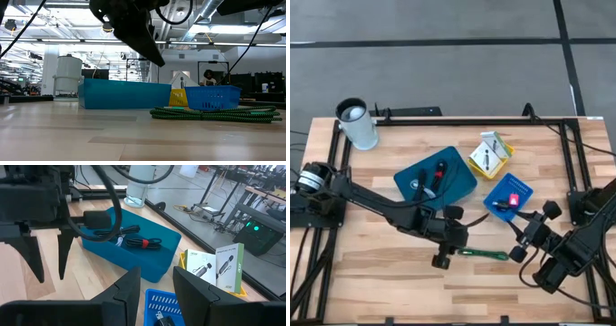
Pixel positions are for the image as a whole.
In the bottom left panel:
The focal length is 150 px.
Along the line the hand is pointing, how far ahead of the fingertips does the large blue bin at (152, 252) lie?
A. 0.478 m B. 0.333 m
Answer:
B.
